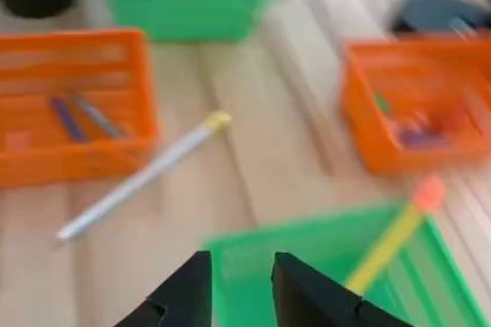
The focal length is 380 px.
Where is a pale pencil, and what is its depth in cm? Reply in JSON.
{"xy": [145, 174], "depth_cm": 30.3}
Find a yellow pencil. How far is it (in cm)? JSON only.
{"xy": [384, 257], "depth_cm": 23.7}
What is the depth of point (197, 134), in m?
0.324
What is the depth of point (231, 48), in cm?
38.4
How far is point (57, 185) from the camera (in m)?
0.295
